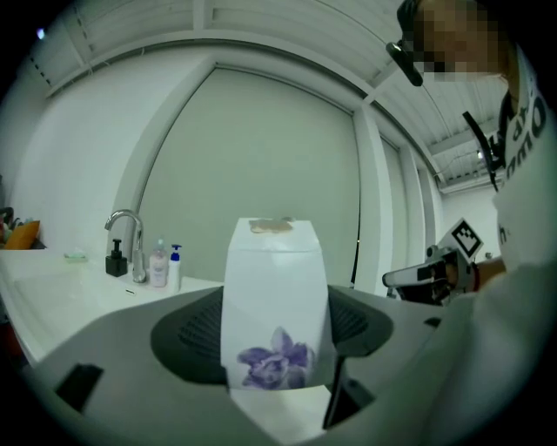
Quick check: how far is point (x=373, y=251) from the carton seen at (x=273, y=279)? about 1079 mm
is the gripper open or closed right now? closed around a box
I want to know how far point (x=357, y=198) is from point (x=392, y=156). about 1162 mm
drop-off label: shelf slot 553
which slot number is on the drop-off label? slot 553
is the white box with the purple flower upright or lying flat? upright
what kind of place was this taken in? An indoor room with a white counter and sink, tall pale window panels and a high ceiling.
